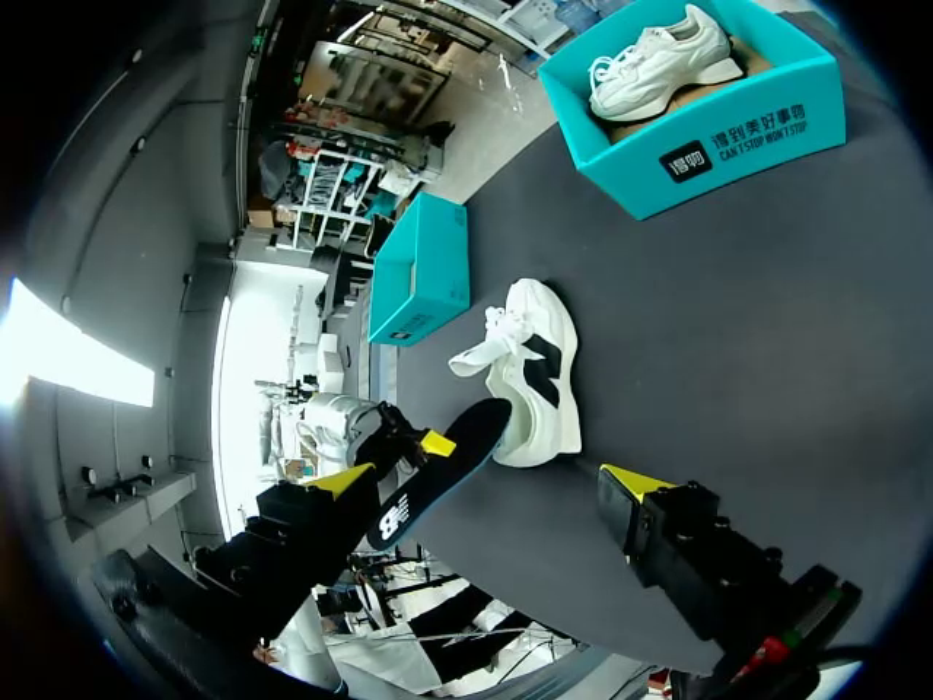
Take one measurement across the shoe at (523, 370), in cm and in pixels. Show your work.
Actual size ≈ 23.8 cm
Opposite edges: (494, 308), (563, 453)
Size in pixels = sqrt((563 - 494)^2 + (453 - 308)^2) = 161 px
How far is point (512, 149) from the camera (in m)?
1.858
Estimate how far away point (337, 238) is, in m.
3.996
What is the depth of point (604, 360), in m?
0.400
